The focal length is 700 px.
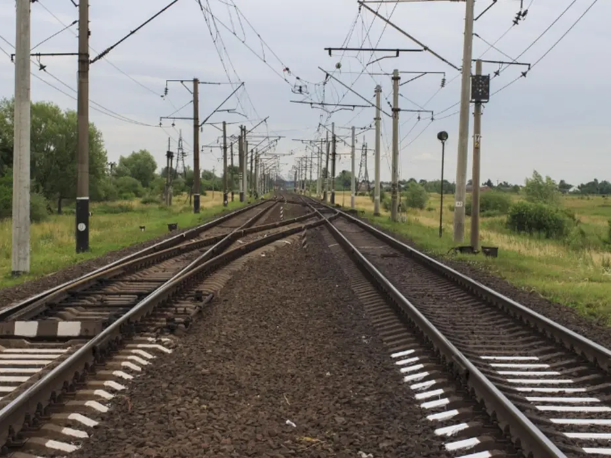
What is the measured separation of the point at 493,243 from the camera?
1022 inches

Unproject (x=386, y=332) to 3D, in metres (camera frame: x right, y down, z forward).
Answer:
(1.05, 1.34, 9.06)

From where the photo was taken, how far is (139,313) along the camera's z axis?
893 centimetres

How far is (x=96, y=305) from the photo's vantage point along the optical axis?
10015mm

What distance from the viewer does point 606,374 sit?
688 centimetres

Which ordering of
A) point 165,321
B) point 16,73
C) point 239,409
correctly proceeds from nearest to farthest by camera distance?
1. point 239,409
2. point 165,321
3. point 16,73

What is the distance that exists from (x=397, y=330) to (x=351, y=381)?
2.51 meters

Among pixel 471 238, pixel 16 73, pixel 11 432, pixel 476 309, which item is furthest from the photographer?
pixel 471 238

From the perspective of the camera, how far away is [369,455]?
4818mm

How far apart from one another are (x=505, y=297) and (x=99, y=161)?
53.4 m

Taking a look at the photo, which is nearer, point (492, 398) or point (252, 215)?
point (492, 398)

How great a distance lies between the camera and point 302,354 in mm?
7731

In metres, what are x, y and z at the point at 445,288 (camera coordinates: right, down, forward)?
(2.61, 1.11, 13.04)

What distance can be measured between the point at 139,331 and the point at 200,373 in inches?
79.5

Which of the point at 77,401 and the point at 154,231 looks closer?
the point at 77,401

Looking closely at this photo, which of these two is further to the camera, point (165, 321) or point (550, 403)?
point (165, 321)

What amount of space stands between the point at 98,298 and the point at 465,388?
21.1ft

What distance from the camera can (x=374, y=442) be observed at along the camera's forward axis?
5061 millimetres

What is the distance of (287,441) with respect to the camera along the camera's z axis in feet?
16.6

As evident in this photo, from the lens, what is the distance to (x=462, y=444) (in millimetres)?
4975

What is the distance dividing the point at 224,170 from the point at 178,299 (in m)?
48.4

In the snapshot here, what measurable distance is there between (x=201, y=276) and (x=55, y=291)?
10.8ft

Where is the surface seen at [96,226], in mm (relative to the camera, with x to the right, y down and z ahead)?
(-10523, -115, 34995)
